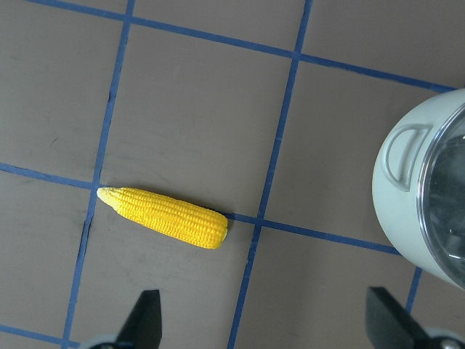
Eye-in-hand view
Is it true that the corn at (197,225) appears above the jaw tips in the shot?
Yes.
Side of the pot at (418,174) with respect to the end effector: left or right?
Right.
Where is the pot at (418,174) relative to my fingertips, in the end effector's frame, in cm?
17.6 centimetres right; 3.9 centimetres up; 18.8 centimetres forward.
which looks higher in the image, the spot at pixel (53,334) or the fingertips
The fingertips.
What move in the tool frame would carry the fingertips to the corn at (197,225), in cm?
6.0 centimetres left; 3.7 centimetres down; 27.6 centimetres forward.
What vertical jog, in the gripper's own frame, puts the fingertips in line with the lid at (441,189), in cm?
1.0 centimetres up.
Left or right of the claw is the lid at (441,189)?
Right.
